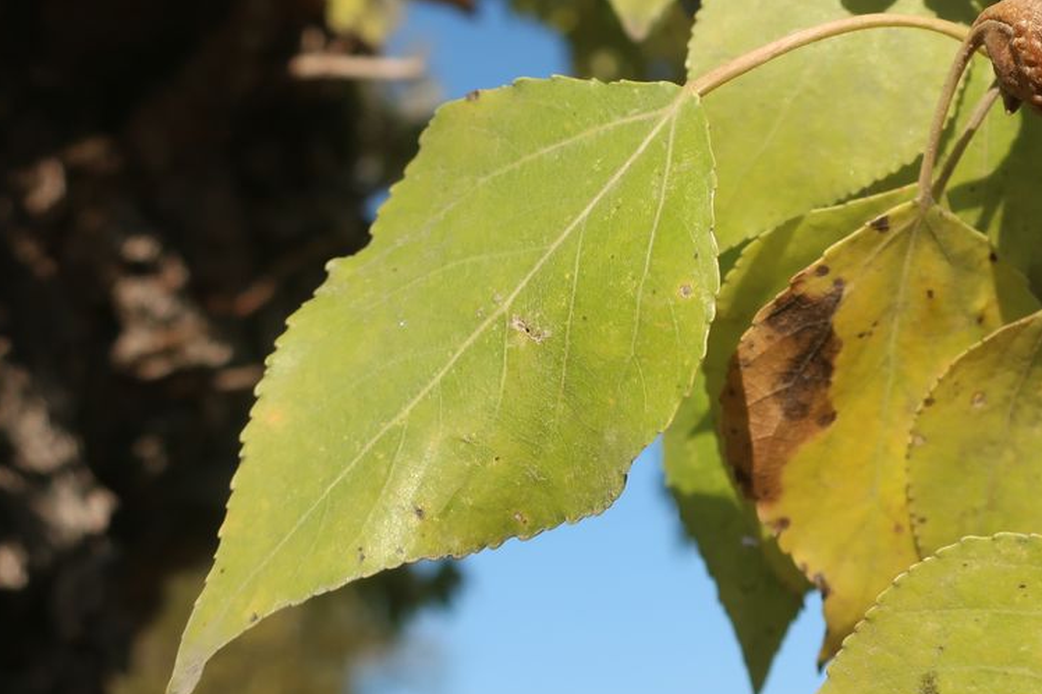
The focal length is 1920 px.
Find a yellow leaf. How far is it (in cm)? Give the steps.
Position in the image: (854, 395)
Endpoints: (823, 652), (924, 208)
Apparent span = √((924 - 823)² + (652 - 208)²) = 455 px
Real span ≈ 4.3 cm
Distance from the camera = focal length × real span / apparent span = 1920 × 4.3 / 455 = 18.1 cm
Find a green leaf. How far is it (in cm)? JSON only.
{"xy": [474, 350], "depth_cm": 16.2}
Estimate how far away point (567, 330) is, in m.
0.163
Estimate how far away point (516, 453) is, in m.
0.158
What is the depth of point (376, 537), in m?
0.153
